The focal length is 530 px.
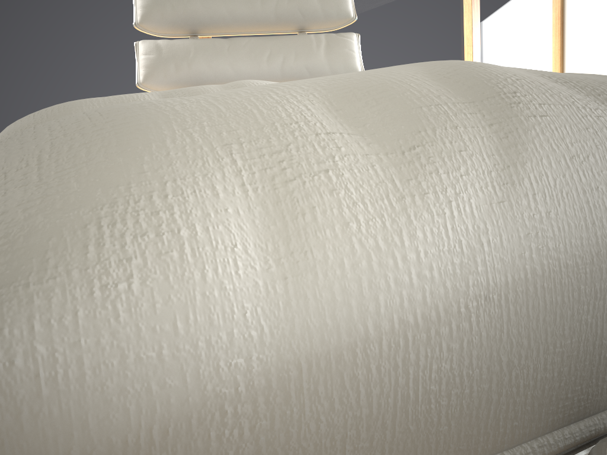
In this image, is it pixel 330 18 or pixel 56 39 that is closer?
pixel 330 18

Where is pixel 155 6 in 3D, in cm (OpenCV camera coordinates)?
(-36, -50, 128)

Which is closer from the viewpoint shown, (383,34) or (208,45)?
(208,45)

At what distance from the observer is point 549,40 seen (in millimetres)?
3838

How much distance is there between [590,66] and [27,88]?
3.74m

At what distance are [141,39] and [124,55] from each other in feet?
0.35

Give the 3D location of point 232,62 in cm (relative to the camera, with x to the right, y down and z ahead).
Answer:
(-17, -36, 127)

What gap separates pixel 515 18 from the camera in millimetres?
3610

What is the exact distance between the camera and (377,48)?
2.97 meters

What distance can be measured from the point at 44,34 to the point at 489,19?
271 centimetres

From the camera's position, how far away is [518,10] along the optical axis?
362 centimetres

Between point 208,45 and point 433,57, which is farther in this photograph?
point 433,57

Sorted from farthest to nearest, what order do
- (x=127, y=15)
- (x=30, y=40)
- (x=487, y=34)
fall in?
(x=487, y=34), (x=127, y=15), (x=30, y=40)

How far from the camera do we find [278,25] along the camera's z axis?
1357 millimetres

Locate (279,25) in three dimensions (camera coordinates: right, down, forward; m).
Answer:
(-0.06, -0.48, 1.36)

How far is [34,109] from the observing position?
2061mm

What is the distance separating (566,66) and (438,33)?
1308 millimetres

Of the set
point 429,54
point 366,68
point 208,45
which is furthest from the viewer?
point 429,54

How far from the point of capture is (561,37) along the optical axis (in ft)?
12.7

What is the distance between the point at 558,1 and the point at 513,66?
2.35 feet

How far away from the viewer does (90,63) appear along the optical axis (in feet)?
7.08

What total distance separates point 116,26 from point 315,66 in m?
1.28

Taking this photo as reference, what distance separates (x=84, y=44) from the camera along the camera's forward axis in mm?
2139
